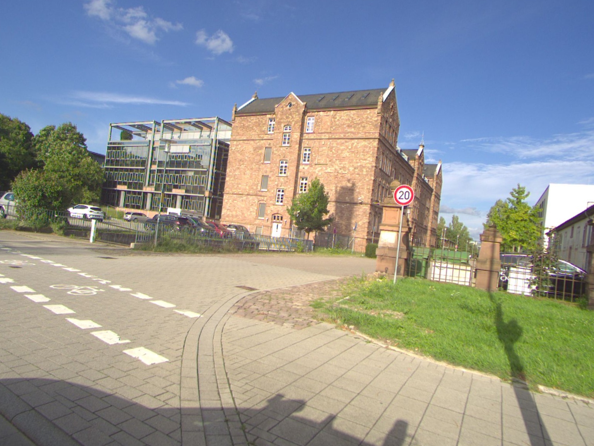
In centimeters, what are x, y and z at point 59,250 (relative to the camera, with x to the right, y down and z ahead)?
(-781, 87, 1218)

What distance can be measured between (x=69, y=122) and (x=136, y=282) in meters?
72.8

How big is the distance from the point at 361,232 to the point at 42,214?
113 ft

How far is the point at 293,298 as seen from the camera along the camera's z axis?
28.7 feet

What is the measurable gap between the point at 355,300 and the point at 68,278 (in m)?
6.18

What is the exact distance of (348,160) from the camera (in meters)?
47.8

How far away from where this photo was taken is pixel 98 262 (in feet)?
33.6

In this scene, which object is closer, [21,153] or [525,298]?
[525,298]

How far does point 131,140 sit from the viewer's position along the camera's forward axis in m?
71.4

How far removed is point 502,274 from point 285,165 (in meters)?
39.6

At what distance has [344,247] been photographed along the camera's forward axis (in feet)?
134

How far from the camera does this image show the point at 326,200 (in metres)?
40.6

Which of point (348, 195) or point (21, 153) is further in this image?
point (21, 153)

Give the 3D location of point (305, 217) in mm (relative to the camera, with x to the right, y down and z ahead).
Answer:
(817, -539, 39959)

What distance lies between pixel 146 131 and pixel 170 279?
7024cm

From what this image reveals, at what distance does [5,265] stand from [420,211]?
250ft

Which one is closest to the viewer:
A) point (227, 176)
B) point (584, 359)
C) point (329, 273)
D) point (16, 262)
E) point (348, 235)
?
point (584, 359)

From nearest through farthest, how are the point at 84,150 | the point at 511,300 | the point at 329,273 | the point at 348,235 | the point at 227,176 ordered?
the point at 511,300, the point at 329,273, the point at 348,235, the point at 227,176, the point at 84,150

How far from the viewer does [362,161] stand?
154 ft

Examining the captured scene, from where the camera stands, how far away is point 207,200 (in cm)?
5778

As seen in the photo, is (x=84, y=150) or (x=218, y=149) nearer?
(x=218, y=149)

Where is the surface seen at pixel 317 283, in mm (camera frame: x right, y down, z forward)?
(637, 1818, 11851)

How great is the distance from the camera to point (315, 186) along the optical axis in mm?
41836
